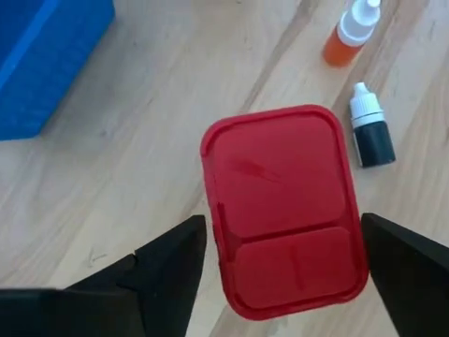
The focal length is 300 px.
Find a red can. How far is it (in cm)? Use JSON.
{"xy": [284, 211], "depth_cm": 9.5}
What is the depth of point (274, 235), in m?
0.095
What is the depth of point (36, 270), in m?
0.173
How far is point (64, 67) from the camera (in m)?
0.158
